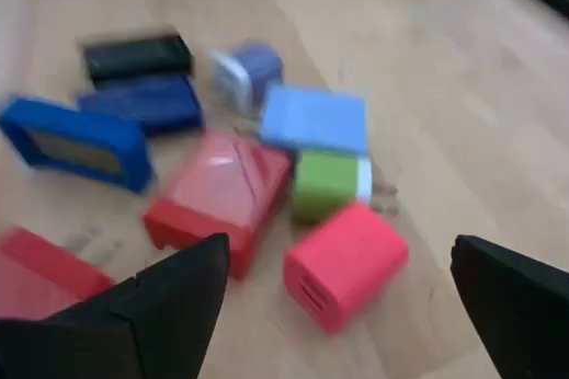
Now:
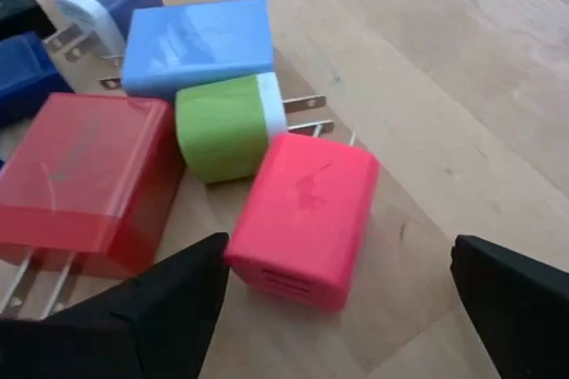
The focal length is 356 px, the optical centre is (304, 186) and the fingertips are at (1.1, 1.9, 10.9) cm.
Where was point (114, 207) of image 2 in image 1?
[250, 223]
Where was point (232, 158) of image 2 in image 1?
[325, 209]
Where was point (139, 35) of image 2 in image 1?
[275, 106]
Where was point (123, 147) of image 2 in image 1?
[259, 182]
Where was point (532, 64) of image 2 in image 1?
[545, 197]
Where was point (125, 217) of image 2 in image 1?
[254, 232]
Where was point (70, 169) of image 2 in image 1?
[223, 189]
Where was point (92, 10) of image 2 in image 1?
[242, 78]
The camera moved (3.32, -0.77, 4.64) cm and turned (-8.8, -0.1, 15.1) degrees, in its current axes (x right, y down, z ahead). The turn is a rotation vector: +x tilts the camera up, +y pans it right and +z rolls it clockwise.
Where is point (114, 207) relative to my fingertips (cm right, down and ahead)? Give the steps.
Same point in image 1: (250, 223)
Lens distortion: small
Corrected for the turn = (250, 223) rotated by (8.8, 0.1, -15.1) degrees = (255, 181)
Parallax in x = 255 - 114 = 141 px
Pixels from centre = 255 - 304 = -49 px
Depth = (focal length * move right - pixels from centre * move ahead) / parallax = (356 * 3.32 - (-49) * 4.64) / 141 = (1181.92 - (-227.36)) / 141 = 1409.28 / 141 = 10.0 cm
Right of the camera = (x - centre x) * depth / focal length = (114 - 304) * 10.0 / 356 = -5.3 cm
Down from the camera = (y - centre y) * depth / focal length = (207 - 186) * 10.0 / 356 = 0.6 cm
From the fingertips = (right, down, depth) - fingertips = (-5.3, 0.6, 10.0) - (1.1, 1.9, 10.9) = (-6.4, -1.3, -0.9) cm
Between the fingers? no
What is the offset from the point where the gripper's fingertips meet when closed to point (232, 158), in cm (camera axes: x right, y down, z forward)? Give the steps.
Same point in image 1: (325, 209)
Lens distortion: small
Corrected for the turn = (325, 209) rotated by (8.8, 0.1, -15.1) degrees = (324, 148)
Parallax in x = 324 - 232 = 92 px
Pixels from centre = 324 - 304 = 20 px
Depth = (focal length * move right - pixels from centre * move ahead) / parallax = (356 * 3.32 - 20 * 4.64) / 92 = (1181.92 - 92.8) / 92 = 1089.12 / 92 = 11.8 cm
Right of the camera = (x - centre x) * depth / focal length = (232 - 304) * 11.8 / 356 = -2.4 cm
Down from the camera = (y - centre y) * depth / focal length = (158 - 186) * 11.8 / 356 = -0.9 cm
From the fingertips = (right, down, depth) - fingertips = (-2.4, -0.9, 11.8) - (1.1, 1.9, 10.9) = (-3.5, -2.8, 0.9) cm
Between the fingers? no
